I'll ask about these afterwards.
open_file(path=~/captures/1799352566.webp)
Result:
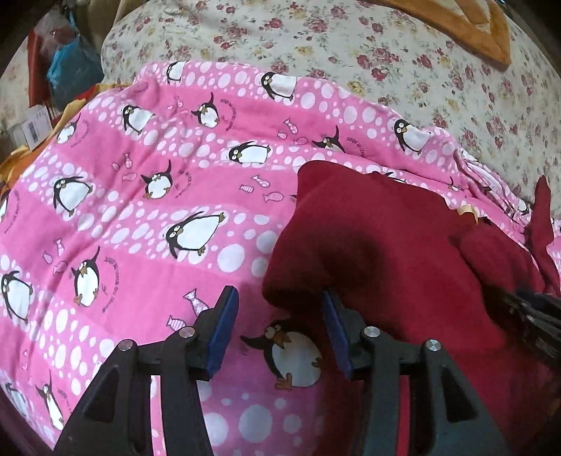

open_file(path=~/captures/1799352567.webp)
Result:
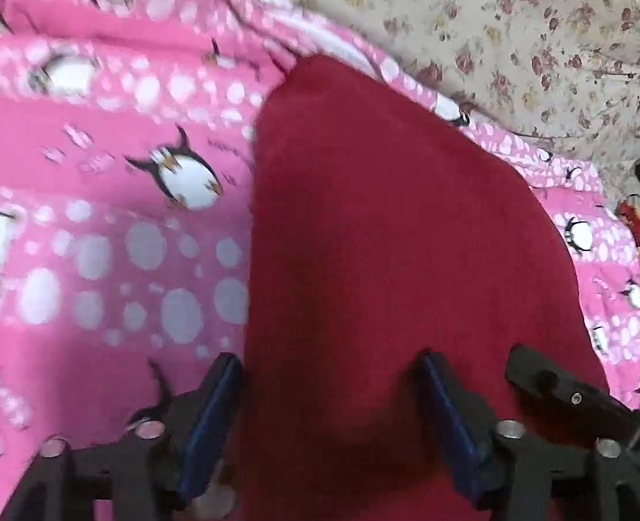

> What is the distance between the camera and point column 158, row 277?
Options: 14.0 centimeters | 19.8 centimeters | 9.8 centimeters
14.0 centimeters
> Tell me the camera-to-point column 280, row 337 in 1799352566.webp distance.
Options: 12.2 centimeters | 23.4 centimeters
12.2 centimeters
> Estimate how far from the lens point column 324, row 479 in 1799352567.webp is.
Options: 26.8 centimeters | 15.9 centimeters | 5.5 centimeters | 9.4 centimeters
9.4 centimeters
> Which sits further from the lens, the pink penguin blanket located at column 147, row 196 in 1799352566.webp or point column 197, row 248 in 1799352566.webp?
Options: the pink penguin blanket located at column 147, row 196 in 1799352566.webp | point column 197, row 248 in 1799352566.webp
the pink penguin blanket located at column 147, row 196 in 1799352566.webp
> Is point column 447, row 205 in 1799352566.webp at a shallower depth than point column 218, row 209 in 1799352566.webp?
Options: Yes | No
No
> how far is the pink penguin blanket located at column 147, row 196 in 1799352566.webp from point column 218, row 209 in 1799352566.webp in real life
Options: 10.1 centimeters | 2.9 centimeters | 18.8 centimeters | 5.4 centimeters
10.1 centimeters
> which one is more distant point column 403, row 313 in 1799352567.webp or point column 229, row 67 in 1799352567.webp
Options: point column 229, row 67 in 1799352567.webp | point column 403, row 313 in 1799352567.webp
point column 229, row 67 in 1799352567.webp
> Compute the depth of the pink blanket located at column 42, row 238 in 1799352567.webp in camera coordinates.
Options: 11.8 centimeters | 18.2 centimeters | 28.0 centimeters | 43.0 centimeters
11.8 centimeters
